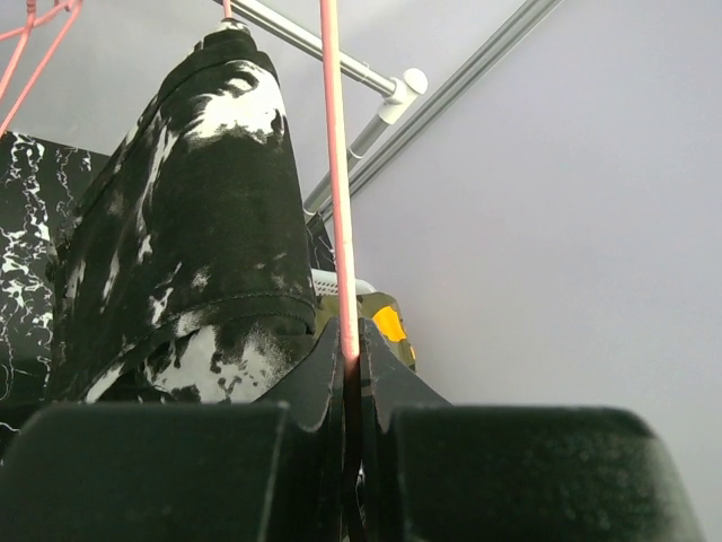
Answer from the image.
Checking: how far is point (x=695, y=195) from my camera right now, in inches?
23.6 inches
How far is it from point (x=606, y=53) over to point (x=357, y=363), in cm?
79.7 centimetres
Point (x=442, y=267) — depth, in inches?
34.3 inches
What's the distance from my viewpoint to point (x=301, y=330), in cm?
18.2 centimetres
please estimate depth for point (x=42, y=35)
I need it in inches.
22.3 inches
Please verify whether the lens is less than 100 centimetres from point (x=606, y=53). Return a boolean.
true
